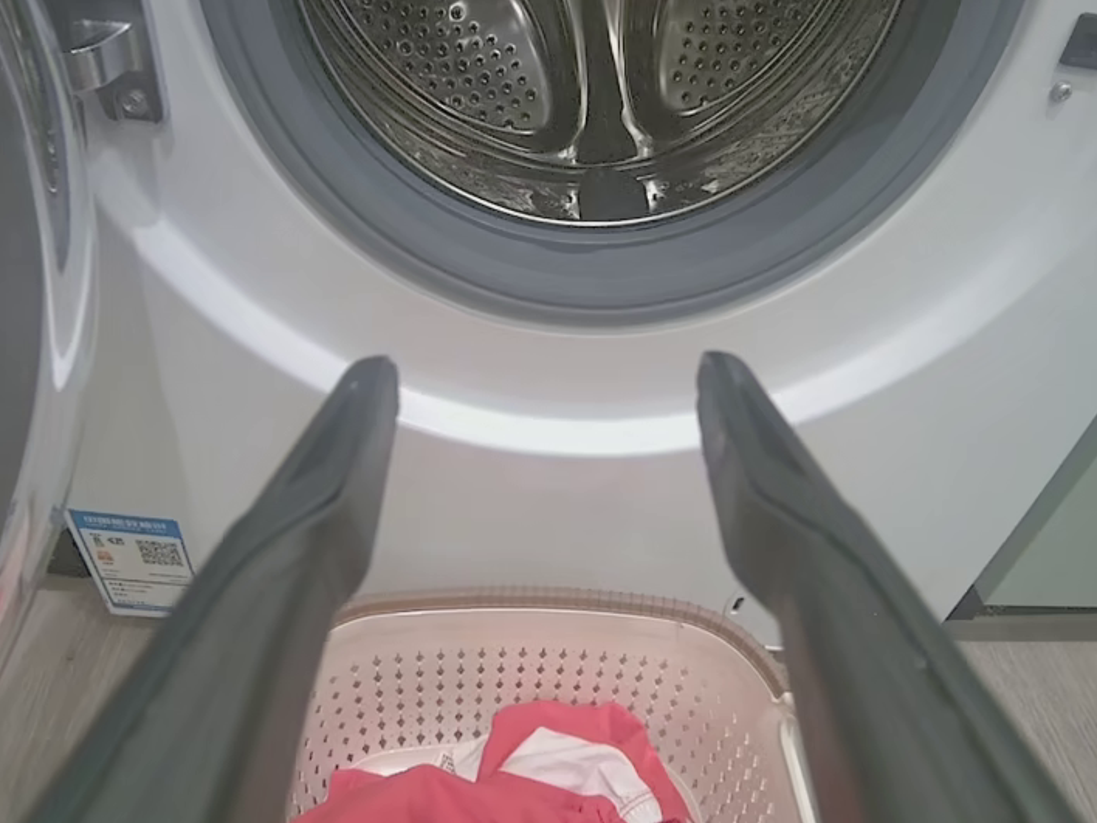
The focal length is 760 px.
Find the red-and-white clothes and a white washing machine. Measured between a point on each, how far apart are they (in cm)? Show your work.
Red-and-white clothes: at (510, 805), depth ≈ 40.3 cm
White washing machine: at (541, 462), depth ≈ 44.5 cm
Difference across the image ≈ 18.0 cm
Depth difference = 44.5 - 40.3 = 4.2 cm
Total distance = √(difference across the image² + depth difference²) = √(18.0² + 4.2²) = 18.5 cm
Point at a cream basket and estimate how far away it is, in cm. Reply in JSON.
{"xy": [541, 679], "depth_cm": 49.1}
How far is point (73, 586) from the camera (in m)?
0.602
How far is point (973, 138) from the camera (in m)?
0.348
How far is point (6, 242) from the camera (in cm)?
18.5
